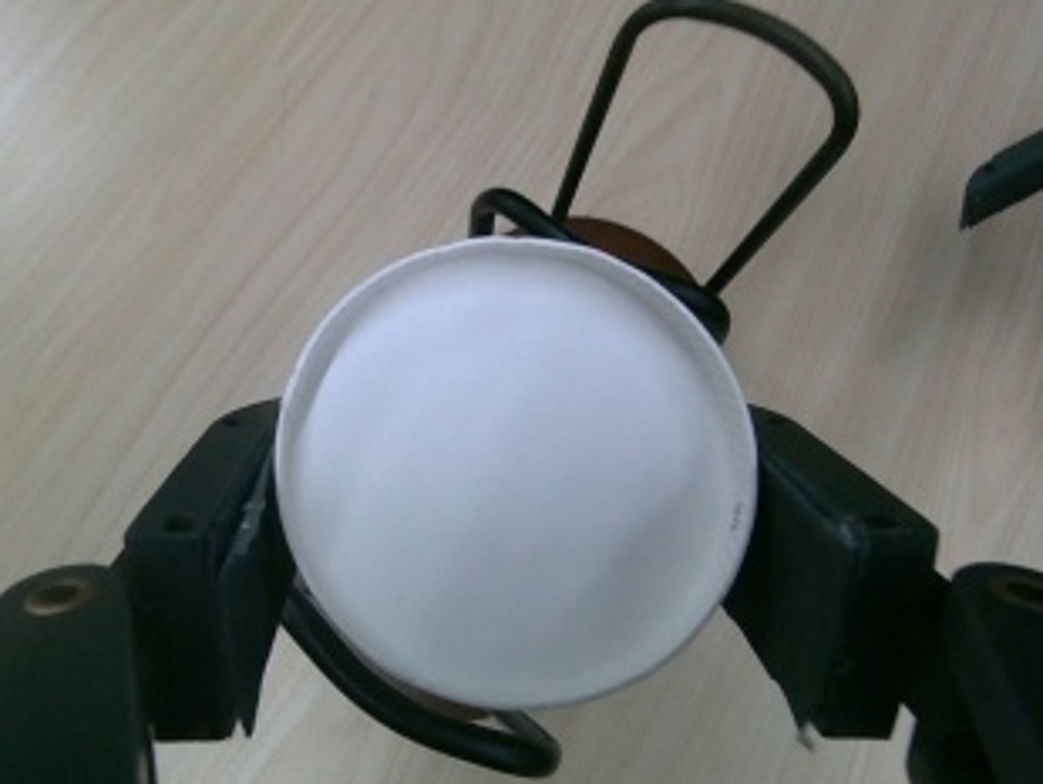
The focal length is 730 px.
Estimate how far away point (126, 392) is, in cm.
28.7
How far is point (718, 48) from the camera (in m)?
0.349
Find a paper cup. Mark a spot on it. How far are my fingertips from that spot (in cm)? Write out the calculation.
Where the fingertips would meet: pixel (490, 452), depth ~ 11.4 cm
Paper cup: pixel (513, 452), depth ~ 8.1 cm
Ahead = object depth - fingertip depth = 8.1 - 11.4 = -3.3 cm
Right of the fingertips ~ 0.0 cm
Down from the fingertips ~ -0.2 cm
Distance = sqrt(ahead**2 + right**2 + down**2) = sqrt((-3.3)**2 + 0.0**2 + (-0.2)**2) = 3.3 cm
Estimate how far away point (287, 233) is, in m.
0.311
